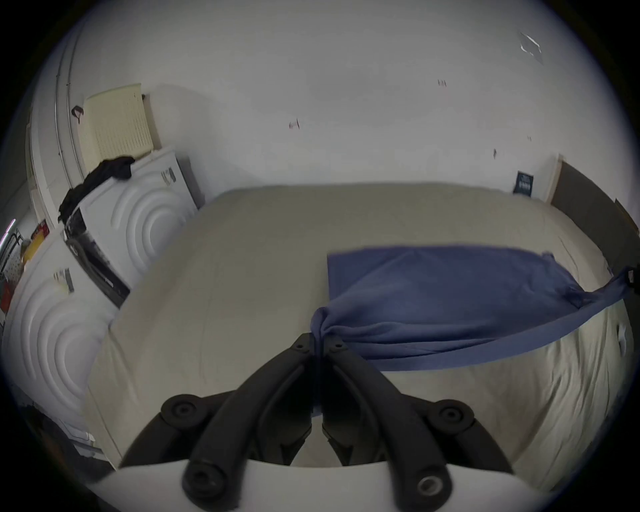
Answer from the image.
Which is closest to the camera between pixel (x=201, y=381) and pixel (x=346, y=222)? Answer in a sentence.
Answer: I'd say pixel (x=201, y=381).
Pixel (x=442, y=251) or pixel (x=204, y=191), which one's closer? Tell me briefly.
Answer: Pixel (x=442, y=251), I think.
How much farther off is pixel (x=243, y=113) than pixel (x=274, y=296)? Tell me briefly.
Answer: Estimated 30.4 centimeters.
Tell me the distance from the viewpoint to pixel (x=166, y=254). Tell me briefly.
Answer: Roughly 49.1 centimeters.
Pixel (x=442, y=251) from pixel (x=243, y=113), distance? Tell me briefly.
Answer: About 91.6 centimeters, straight-line.
What's the spatial distance between pixel (x=201, y=381) and pixel (x=166, y=254)? Tell me briefly.
Answer: Somewhere around 46.6 centimeters.
